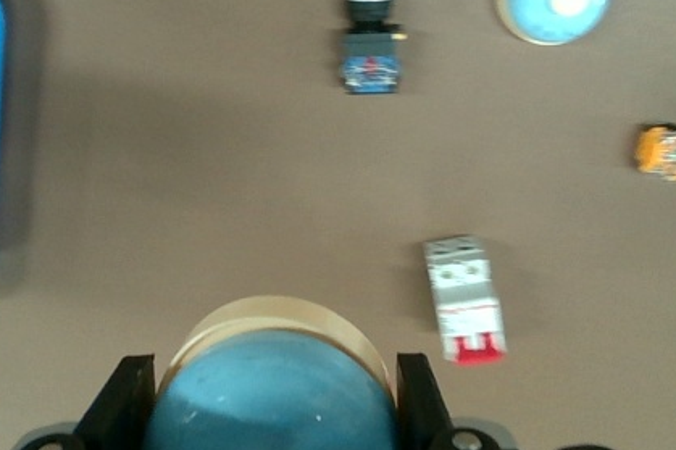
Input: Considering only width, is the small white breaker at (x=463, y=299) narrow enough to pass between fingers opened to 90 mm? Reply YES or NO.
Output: YES
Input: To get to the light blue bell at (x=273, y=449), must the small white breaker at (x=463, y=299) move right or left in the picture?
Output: left
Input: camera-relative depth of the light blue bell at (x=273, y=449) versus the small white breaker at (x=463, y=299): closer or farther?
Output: closer
